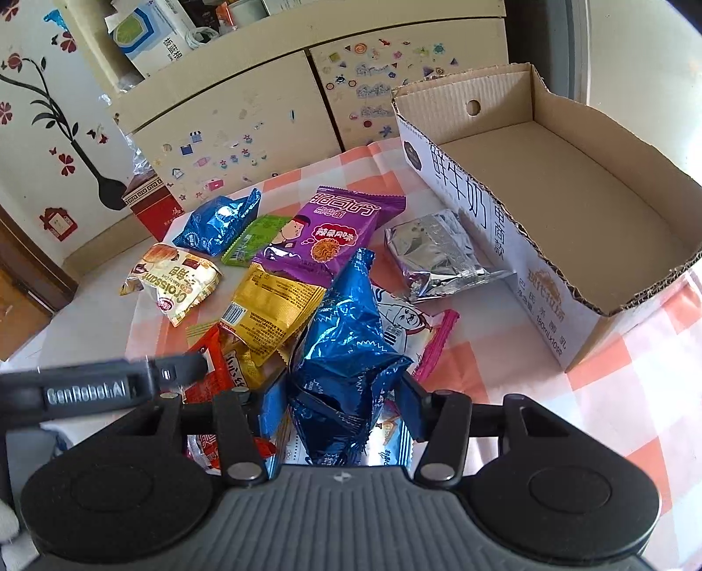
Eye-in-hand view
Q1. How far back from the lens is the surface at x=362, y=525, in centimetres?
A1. About 4.3 centimetres.

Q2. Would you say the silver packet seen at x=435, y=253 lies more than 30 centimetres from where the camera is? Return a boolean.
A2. false

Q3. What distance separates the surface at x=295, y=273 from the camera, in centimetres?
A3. The camera is 24.2 centimetres from the surface at x=295, y=273.

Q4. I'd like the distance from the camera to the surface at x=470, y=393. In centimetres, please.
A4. Close to 18.1 centimetres.

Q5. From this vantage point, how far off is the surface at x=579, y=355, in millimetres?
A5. The surface at x=579, y=355 sits about 142 millimetres away.

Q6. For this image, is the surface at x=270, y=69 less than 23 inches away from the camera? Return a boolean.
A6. true

